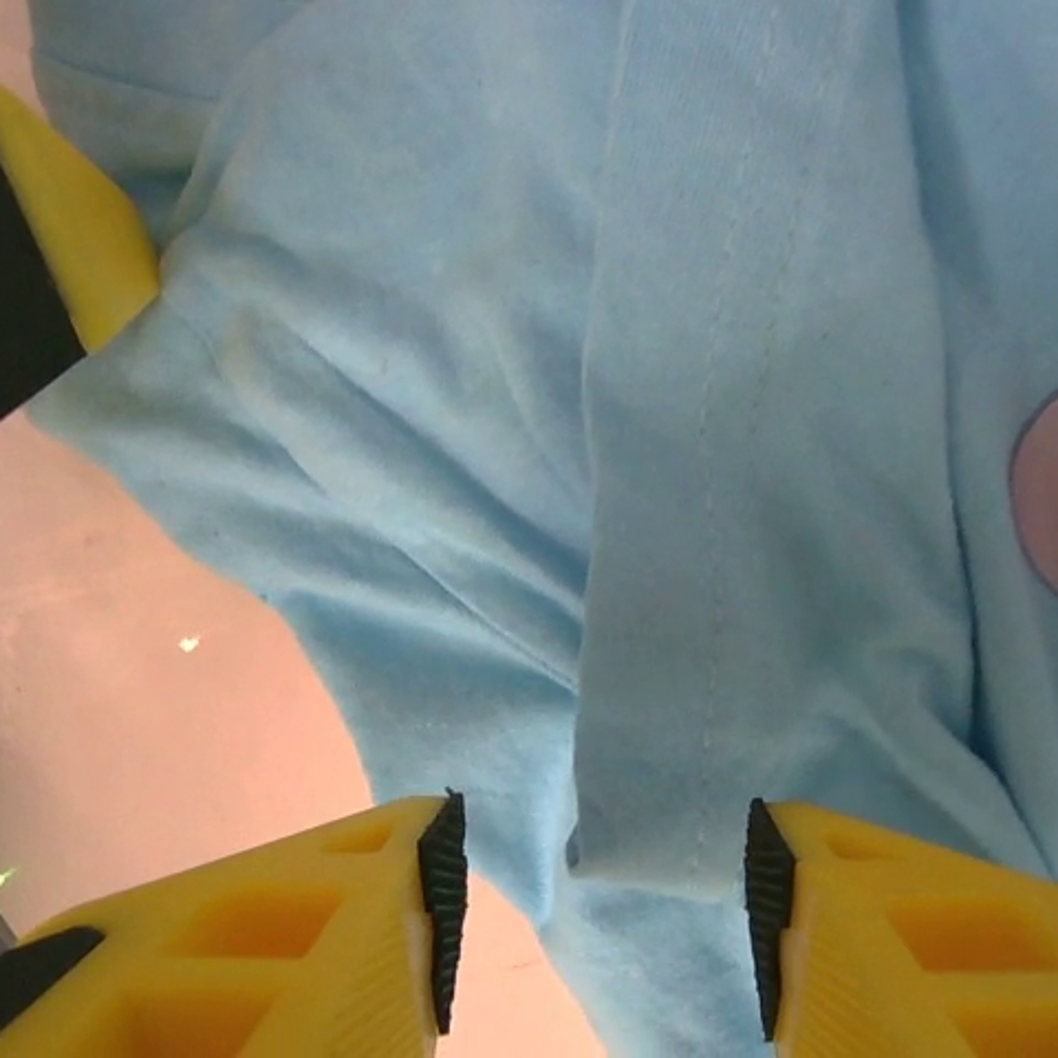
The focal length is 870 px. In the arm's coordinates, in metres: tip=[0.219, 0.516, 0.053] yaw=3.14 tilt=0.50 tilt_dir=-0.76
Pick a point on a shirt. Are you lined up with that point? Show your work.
Shirt: at (776, 331)
Going straight down, the gripper lands at: (653, 783)
Offset right in the picture ≈ 0.013 m
Offset up in the picture ≈ 0.055 m
Picture right, in the arm's axes = (cos(yaw), sin(yaw)) = (cos(3.14), sin(3.14)) = (-1.000, 0.002)
Picture up, in the arm's axes = (-sin(yaw), cos(yaw)) = (-0.002, -1.000)
Move = offset right × picture right + offset up × picture up = 0.013 × (-1.000, 0.002) + 0.055 × (-0.002, -1.000) = (-0.013, -0.055) m
Goal = tip + move = (0.219, 0.516) + (-0.013, -0.055) = (0.206, 0.461) m
Length of the move = √((-0.013)² + (-0.055)²) = 0.057 m
Lined up (within 0.02 m)? 0.057 ≥ 0.02, so no
